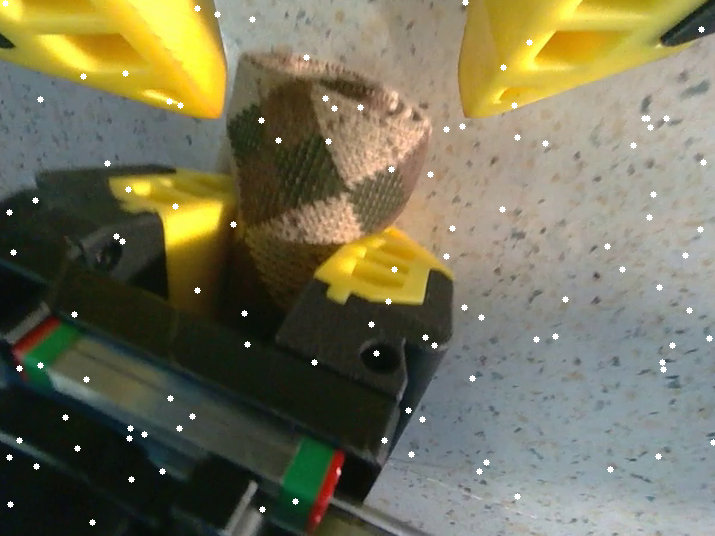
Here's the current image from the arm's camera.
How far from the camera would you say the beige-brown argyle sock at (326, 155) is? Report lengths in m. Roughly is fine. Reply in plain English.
0.09m or so.
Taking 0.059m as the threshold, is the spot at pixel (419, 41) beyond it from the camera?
yep
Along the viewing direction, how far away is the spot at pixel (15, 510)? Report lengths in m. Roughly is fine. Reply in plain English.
Approximately 0.04m.
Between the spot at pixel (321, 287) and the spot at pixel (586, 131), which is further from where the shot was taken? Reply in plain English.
It would be the spot at pixel (586, 131).
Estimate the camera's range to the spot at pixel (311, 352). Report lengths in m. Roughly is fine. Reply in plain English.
It's roughly 0.06m from the lens.
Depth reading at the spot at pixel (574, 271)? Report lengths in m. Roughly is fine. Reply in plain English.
I'd estimate 0.14m.
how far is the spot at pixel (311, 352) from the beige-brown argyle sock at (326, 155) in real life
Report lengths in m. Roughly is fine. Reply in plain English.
0.05m
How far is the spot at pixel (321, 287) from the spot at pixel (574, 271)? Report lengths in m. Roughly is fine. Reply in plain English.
About 0.09m.
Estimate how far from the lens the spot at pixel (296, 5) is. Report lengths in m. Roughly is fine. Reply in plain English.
0.12m.
